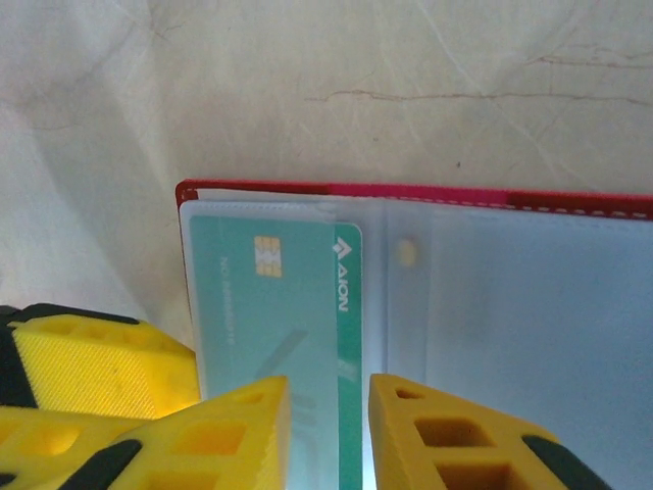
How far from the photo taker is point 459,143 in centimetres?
8.9

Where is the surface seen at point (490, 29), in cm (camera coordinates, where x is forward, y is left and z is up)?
(8.1, -3.4, 4.5)

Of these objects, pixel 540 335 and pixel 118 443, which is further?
pixel 540 335

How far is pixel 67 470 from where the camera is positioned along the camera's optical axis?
0.268 ft

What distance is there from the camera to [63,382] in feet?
0.433

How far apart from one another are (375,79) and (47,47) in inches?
5.96

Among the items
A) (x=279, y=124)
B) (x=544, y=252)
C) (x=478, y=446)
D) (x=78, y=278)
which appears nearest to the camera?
(x=478, y=446)

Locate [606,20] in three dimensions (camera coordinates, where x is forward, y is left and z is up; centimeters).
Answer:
(7.2, -5.1, 4.1)

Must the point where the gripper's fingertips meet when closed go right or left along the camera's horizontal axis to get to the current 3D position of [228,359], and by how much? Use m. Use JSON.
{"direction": "left", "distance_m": 0.031}

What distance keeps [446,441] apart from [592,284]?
1.72 inches

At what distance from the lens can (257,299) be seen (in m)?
0.114

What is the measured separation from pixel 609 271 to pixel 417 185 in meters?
0.043

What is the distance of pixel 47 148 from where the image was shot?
0.183 meters

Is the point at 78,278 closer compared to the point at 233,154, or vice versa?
the point at 233,154

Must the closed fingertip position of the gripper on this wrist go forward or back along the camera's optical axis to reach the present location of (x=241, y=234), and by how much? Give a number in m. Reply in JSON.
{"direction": "forward", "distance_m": 0.019}

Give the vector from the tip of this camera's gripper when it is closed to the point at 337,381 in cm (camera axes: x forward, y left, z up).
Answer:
(1.4, -0.3, -0.1)

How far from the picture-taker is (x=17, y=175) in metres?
0.204

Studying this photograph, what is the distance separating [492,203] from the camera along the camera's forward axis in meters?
0.088

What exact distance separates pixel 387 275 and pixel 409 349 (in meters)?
0.020

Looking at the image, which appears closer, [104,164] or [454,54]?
[454,54]

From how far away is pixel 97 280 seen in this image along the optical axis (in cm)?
18.4

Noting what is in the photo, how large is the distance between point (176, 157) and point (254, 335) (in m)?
0.068

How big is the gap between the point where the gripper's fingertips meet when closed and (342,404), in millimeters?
17

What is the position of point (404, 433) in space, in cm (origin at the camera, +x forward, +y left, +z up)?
(6.5, -1.3, -3.0)

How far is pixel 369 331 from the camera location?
0.332 ft

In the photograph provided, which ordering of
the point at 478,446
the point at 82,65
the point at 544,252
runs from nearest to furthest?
1. the point at 478,446
2. the point at 544,252
3. the point at 82,65

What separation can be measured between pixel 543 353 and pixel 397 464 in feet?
0.157
